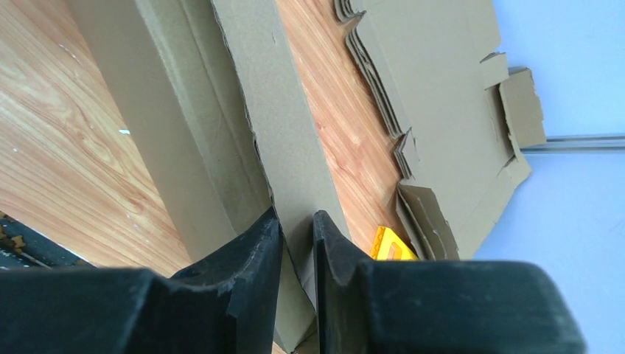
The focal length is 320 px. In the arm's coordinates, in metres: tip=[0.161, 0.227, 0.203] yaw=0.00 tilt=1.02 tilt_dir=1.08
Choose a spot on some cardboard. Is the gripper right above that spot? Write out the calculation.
Cardboard: pixel (176, 80)
Spot straight below the gripper: (296, 213)
Error right in the image ≈ -0.047 m
Error up in the image ≈ 0.060 m
Image right, in the arm's axes = (cos(yaw), sin(yaw)) = (cos(0.00), sin(0.00)) = (1.000, 0.000)
Image up, in the arm's axes = (-sin(yaw), cos(yaw)) = (0.000, 1.000)
Move = error right × image right + error up × image up = -0.047 × (1.000, 0.000) + 0.060 × (0.000, 1.000) = (-0.047, 0.060) m
Goal = tip + move = (0.161, 0.227) + (-0.047, 0.060) = (0.114, 0.287) m
Distance to move = √((-0.047)² + 0.060²) = 0.076 m
Lined up (within 0.02 m)? 0.076 ≥ 0.02, so no
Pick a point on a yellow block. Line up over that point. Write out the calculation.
Yellow block: pixel (389, 243)
Spot straight below the gripper: (296, 213)
Error right in the image ≈ 0.285 m
Error up in the image ≈ -0.094 m
Image right, in the arm's axes = (cos(yaw), sin(yaw)) = (cos(0.00), sin(0.00)) = (1.000, 0.000)
Image up, in the arm's axes = (-sin(yaw), cos(yaw)) = (0.000, 1.000)
Move = error right × image right + error up × image up = 0.285 × (1.000, 0.000) + (-0.094) × (0.000, 1.000) = (0.285, -0.094) m
Goal = tip + move = (0.161, 0.227) + (0.285, -0.094) = (0.446, 0.133) m
Distance to move = √(0.285² + (-0.094)²) = 0.300 m
Already lined up (within 0.02 m)? 0.300 ≥ 0.02, so no
